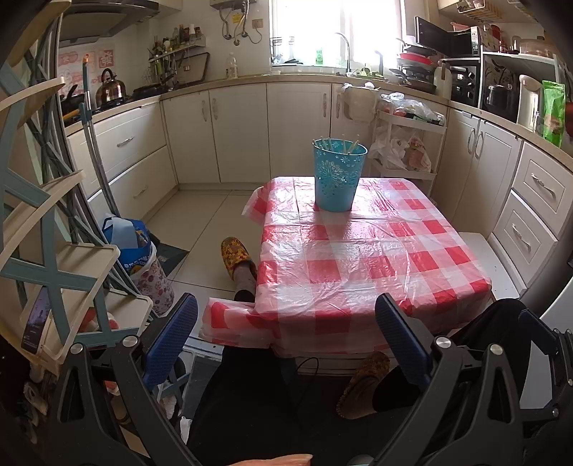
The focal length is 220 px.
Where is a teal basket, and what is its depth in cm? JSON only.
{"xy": [337, 170], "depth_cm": 47.5}
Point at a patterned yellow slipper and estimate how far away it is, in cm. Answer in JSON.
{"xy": [233, 253], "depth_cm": 91.0}
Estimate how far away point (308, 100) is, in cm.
110.3
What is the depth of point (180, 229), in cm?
122.5
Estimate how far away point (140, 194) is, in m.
1.159
